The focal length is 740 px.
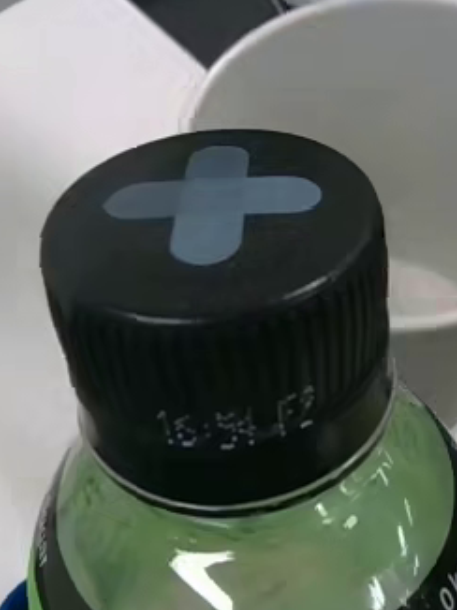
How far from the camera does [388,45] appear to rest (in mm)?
419

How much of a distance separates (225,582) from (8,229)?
0.614 meters

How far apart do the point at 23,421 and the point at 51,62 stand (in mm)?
388

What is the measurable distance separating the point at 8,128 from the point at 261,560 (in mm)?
702

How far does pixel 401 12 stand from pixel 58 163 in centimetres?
38.5

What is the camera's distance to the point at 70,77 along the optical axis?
74.8 cm

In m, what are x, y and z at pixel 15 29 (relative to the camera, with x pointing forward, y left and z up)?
(0.799, 0.223, 0.291)

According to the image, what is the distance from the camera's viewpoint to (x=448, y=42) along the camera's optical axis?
0.405m

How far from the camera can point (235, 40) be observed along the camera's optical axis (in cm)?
183.5

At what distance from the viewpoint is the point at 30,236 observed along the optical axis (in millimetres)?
655

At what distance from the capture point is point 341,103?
44.9cm

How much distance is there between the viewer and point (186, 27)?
74.46 inches

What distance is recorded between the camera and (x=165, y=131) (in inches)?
27.22

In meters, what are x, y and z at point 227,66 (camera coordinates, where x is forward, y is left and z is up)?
(0.390, 0.000, 0.124)

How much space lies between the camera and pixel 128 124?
2.307ft

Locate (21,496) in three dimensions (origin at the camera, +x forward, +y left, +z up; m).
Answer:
(0.534, 0.148, -0.138)

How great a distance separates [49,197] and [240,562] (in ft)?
2.035
